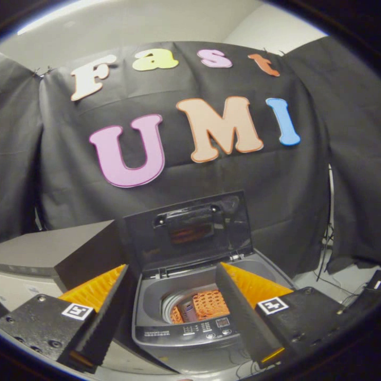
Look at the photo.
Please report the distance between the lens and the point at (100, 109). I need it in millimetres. 591 millimetres
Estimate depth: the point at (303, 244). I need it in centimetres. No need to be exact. 76 centimetres
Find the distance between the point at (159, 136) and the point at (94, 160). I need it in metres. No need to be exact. 0.29 metres
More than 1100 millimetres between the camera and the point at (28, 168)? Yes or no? No
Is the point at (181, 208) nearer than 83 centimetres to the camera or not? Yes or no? Yes
